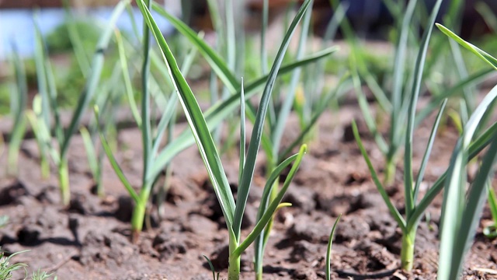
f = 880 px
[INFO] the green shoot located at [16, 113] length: 23 cm
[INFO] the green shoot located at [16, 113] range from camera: 158 cm
